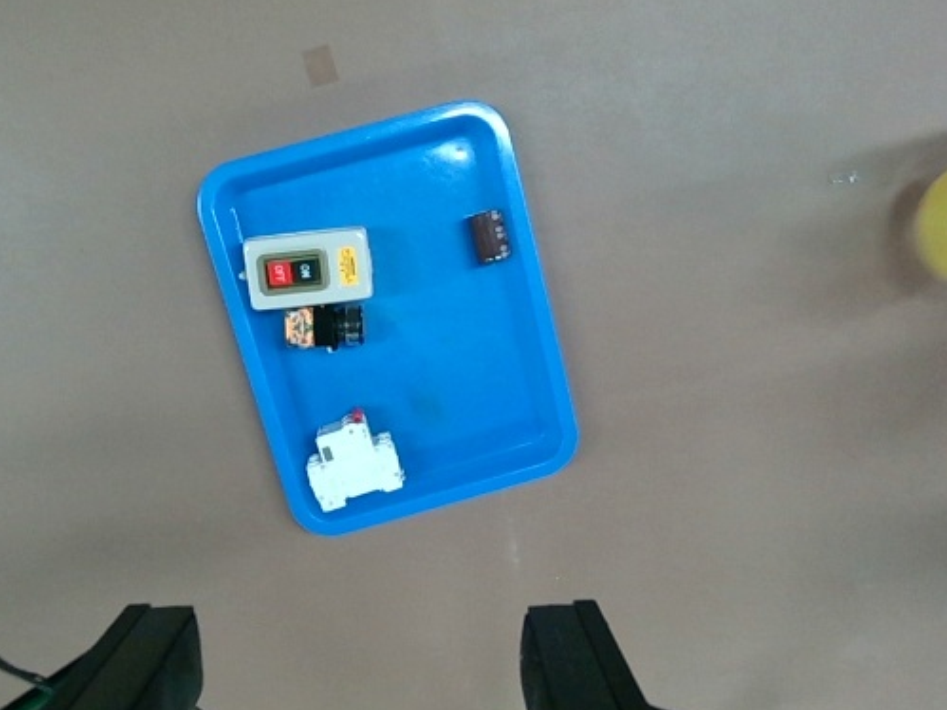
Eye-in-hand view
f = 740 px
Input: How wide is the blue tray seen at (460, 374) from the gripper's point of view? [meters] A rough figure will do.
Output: 0.26 meters
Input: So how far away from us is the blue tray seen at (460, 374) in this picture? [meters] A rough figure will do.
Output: 0.67 meters
